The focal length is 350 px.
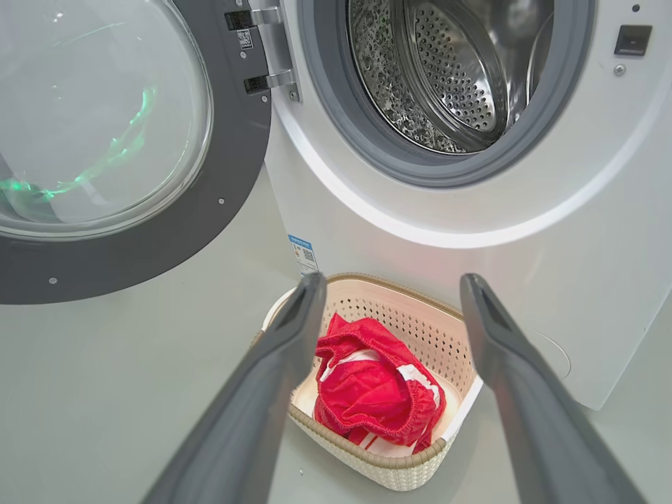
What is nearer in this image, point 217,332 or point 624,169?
point 624,169

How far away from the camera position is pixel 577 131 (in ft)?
0.895

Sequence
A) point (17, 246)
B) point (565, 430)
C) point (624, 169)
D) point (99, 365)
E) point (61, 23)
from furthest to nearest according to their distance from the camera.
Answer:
1. point (99, 365)
2. point (17, 246)
3. point (61, 23)
4. point (624, 169)
5. point (565, 430)

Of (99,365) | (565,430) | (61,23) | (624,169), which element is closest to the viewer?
(565,430)

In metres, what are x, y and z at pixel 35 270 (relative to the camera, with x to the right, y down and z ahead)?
(-0.298, 0.018, 0.370)

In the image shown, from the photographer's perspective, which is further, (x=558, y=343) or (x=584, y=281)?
(x=558, y=343)

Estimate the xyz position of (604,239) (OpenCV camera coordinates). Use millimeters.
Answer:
(245, -11, 288)

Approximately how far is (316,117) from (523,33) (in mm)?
390

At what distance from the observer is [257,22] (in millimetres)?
404

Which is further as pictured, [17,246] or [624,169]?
[17,246]

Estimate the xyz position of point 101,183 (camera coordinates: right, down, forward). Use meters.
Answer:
(-0.233, -0.068, 0.368)

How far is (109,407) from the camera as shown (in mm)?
580

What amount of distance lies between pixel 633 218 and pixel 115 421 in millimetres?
718

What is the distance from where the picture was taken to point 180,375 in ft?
2.002

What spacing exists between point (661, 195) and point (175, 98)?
0.458m

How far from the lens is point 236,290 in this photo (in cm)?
77.8

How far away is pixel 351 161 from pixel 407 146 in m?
0.079

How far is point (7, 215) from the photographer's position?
336mm

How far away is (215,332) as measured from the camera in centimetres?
68.2

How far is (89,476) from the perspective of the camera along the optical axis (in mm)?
495

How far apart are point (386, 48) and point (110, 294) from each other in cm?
78.5

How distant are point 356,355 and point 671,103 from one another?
1.214ft

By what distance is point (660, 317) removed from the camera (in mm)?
527
